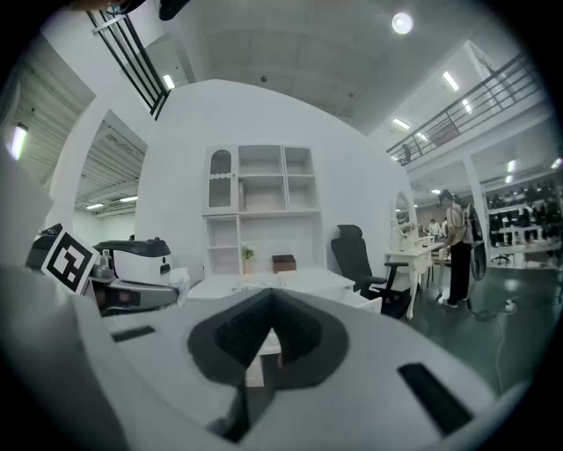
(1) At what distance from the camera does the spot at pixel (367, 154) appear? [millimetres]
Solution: 1586 millimetres from the camera.
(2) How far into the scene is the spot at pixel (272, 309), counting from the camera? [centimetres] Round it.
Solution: Close to 10 centimetres.
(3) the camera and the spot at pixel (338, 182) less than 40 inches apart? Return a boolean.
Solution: false
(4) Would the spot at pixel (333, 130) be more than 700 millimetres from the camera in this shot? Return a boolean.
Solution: true
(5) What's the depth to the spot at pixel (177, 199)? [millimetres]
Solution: I'd estimate 1084 millimetres.
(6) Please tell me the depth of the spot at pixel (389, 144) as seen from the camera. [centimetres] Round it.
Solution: The depth is 326 centimetres.
